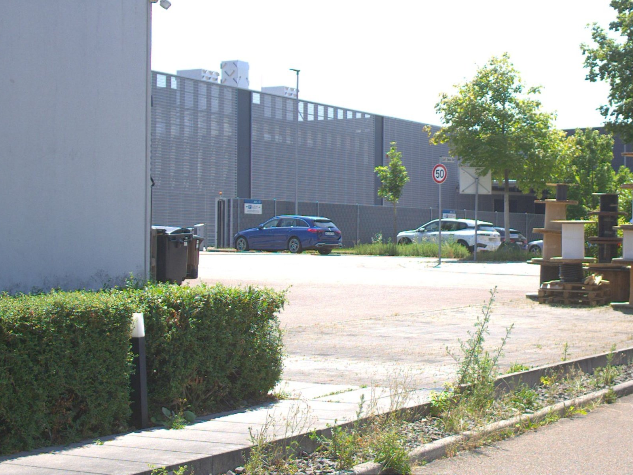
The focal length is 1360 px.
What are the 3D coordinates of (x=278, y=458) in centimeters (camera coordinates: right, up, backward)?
(-22, -128, -794)

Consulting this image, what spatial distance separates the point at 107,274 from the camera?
10135 millimetres

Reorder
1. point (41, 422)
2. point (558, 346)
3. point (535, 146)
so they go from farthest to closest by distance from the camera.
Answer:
point (535, 146) > point (558, 346) > point (41, 422)

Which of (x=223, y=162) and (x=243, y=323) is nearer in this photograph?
(x=243, y=323)

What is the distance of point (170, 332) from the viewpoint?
8867 millimetres

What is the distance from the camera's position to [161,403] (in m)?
8.88

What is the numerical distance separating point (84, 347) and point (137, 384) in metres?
0.53

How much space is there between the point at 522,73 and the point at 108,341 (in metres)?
38.5

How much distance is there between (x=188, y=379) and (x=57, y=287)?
132cm

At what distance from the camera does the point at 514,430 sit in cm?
981

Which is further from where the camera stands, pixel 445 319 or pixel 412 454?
pixel 445 319

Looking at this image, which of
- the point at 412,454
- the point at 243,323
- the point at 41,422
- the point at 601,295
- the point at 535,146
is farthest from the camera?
the point at 535,146

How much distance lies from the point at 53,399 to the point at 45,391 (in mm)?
68

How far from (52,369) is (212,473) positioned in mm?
1141

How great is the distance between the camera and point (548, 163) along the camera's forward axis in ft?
147

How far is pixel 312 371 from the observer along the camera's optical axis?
1250cm

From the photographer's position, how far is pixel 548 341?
16170mm

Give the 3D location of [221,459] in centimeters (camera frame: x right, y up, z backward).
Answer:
(-53, -124, -763)

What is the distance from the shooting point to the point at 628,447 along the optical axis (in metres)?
9.61

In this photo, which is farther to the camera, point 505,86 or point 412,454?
point 505,86

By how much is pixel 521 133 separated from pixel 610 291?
23.0m

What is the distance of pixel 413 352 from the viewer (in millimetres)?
14506

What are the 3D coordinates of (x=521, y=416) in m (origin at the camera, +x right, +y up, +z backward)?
(1.53, -1.32, -10.07)
